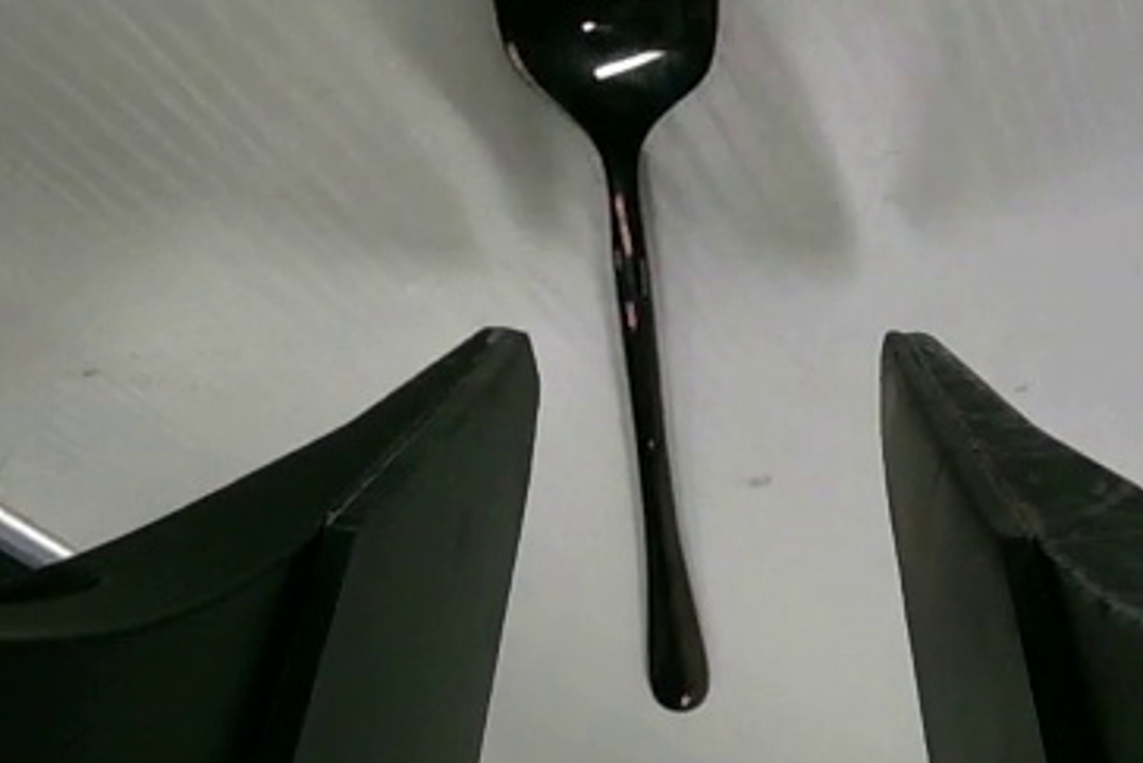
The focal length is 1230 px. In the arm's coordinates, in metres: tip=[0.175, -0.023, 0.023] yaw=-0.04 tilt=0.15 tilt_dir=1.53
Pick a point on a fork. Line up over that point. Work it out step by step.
Fork: pixel (607, 4)
Spot straight below the gripper: (702, 256)
Offset right in the image ≈ -0.009 m
Offset up in the image ≈ 0.043 m
Image right, in the arm's axes = (cos(yaw), sin(yaw)) = (cos(-0.04), sin(-0.04)) = (0.999, -0.040)
Image up, in the arm's axes = (-sin(yaw), cos(yaw)) = (0.040, 0.999)
Move = offset right × image right + offset up × image up = -0.009 × (0.999, -0.040) + 0.043 × (0.040, 0.999) = (-0.007, 0.043) m
New position = tip + move = (0.175, -0.023) + (-0.007, 0.043) = (0.168, 0.020) m
Distance to move = √((-0.007)² + 0.043²) = 0.044 m
Lined up before moving (within 0.02 m)? 0.044 ≥ 0.02, so no
